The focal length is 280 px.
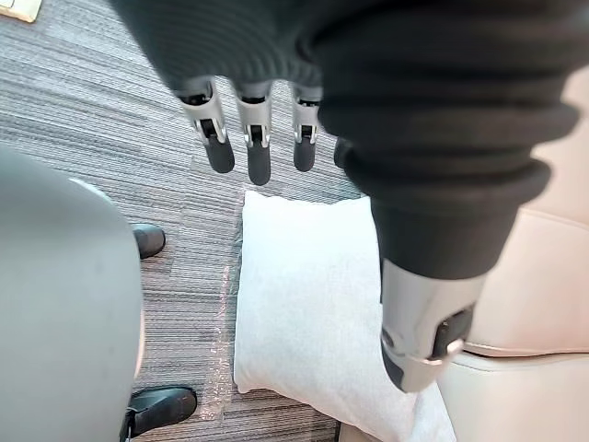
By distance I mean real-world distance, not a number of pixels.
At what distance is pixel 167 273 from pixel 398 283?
574 mm

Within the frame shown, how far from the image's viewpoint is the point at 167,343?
550mm

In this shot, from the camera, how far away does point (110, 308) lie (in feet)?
0.34

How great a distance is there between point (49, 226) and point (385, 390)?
0.40 m

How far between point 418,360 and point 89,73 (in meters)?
0.71

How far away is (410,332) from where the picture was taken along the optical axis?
8.1cm

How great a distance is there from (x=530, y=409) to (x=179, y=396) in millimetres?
574

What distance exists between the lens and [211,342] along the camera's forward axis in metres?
0.58

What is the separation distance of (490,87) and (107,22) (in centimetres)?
75.5

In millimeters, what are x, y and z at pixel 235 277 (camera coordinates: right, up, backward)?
(-145, -110, -609)

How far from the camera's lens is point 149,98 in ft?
1.88

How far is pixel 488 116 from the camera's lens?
0.162 ft

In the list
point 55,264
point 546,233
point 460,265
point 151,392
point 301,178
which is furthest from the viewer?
point 301,178

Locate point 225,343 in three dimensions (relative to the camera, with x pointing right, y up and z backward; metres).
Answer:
(-0.160, -0.246, -0.589)

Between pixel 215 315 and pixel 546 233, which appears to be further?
pixel 215 315

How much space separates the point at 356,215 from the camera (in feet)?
1.49

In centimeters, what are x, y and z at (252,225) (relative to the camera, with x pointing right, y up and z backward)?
(-10.4, 0.4, -59.1)

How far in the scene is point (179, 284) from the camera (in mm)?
568

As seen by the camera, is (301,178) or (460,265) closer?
(460,265)

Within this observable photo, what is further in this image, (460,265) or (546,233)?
(546,233)

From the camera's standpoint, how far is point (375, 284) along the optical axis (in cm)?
39.5

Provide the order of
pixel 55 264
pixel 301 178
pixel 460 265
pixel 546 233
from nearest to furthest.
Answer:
pixel 460 265
pixel 55 264
pixel 546 233
pixel 301 178

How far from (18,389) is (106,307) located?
0.101 feet
